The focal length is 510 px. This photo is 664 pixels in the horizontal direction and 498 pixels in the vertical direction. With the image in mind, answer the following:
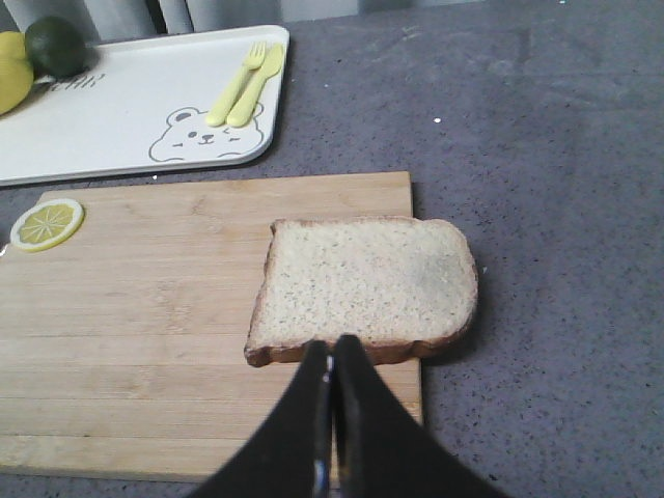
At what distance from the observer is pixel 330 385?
92mm

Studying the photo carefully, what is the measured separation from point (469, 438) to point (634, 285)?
0.494 feet

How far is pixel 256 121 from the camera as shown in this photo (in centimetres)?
51.1

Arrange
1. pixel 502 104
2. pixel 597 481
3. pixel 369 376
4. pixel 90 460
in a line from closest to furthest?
pixel 369 376
pixel 597 481
pixel 90 460
pixel 502 104

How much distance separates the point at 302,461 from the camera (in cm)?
6.9

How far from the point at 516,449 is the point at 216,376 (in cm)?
17.6

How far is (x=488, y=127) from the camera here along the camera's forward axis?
45.9 cm

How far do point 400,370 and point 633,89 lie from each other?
1.157 ft

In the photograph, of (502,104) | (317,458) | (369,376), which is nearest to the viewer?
(317,458)

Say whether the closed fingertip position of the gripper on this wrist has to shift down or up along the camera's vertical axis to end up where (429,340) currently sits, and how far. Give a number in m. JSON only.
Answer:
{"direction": "down", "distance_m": 0.026}

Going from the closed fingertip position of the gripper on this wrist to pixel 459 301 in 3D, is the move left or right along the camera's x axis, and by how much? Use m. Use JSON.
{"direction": "right", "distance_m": 0.072}

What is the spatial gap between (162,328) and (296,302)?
96 mm

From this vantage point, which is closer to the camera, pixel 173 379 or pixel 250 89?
pixel 173 379

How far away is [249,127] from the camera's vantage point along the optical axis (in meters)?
0.51

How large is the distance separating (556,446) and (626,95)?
333 millimetres

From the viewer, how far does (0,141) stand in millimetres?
555

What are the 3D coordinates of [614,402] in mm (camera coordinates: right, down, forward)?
(154, 90, 282)

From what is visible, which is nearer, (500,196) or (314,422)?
(314,422)

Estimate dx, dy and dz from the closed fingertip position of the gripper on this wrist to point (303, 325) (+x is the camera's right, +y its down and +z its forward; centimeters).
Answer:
(-2.0, 2.1, 19.0)

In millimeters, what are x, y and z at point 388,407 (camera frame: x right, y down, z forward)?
(9, 28, 83)

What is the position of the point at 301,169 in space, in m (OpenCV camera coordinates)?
(-0.031, -0.062, 0.461)

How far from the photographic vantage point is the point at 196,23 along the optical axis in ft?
2.26

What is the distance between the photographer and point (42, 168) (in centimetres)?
50.9

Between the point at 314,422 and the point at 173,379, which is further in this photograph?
the point at 173,379

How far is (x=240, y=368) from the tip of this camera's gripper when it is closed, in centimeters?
21.0

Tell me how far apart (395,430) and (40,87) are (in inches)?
27.50

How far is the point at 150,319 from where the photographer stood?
348mm
